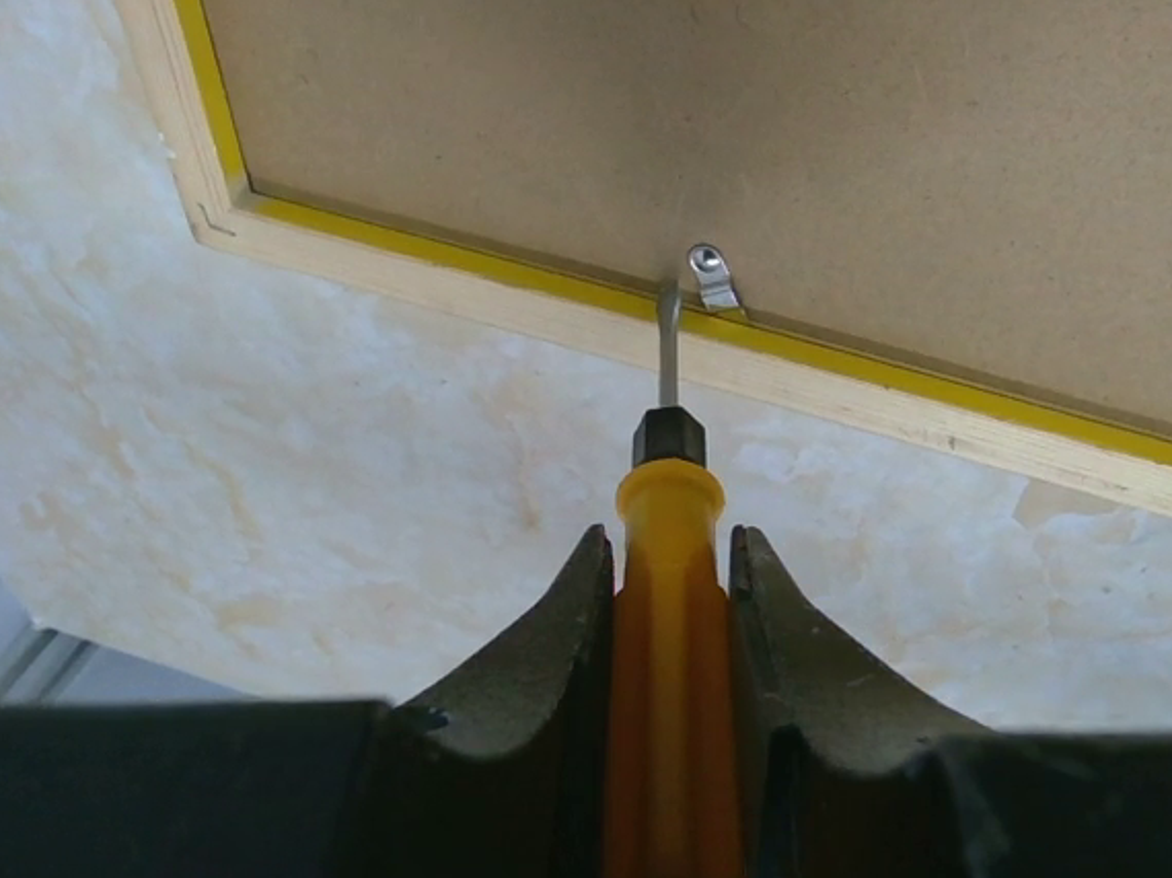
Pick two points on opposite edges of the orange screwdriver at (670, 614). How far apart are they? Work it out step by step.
Physical size ≈ 1.5 cm
Edges: (615, 614), (728, 614)
Size in the image = 728 - 615 = 113 px
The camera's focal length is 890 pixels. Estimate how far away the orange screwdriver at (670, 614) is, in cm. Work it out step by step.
Depth = focal length * physical size / size in the image = 890 * 1.5 / 113 = 11.8 cm
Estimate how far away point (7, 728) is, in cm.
3.4
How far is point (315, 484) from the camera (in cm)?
32.3
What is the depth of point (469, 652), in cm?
38.5
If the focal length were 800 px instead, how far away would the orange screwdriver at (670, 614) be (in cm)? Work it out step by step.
Depth = focal length * physical size / size in the image = 800 * 1.5 / 113 = 10.6 cm
